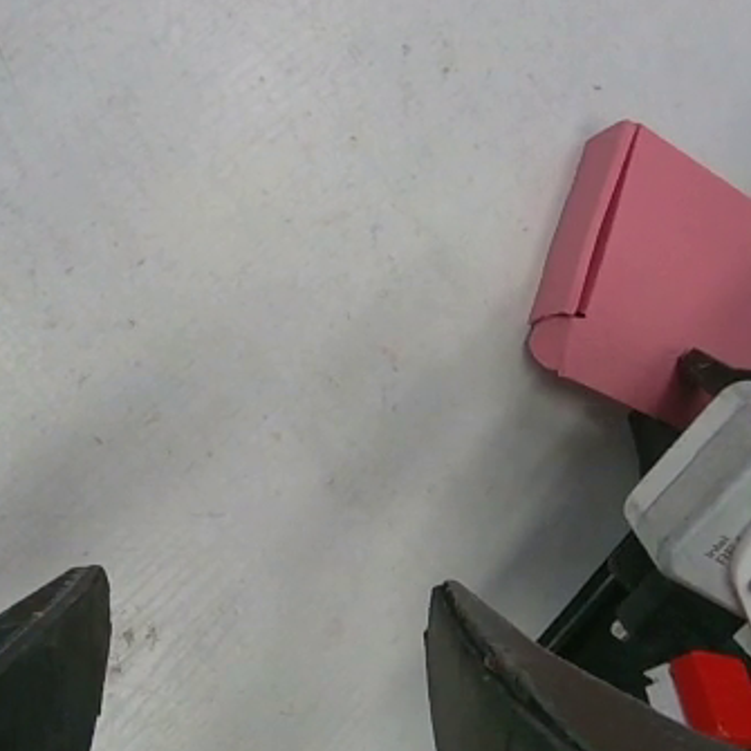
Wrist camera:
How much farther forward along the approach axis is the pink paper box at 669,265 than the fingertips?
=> 19.7 centimeters.
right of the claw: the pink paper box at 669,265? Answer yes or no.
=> Yes.
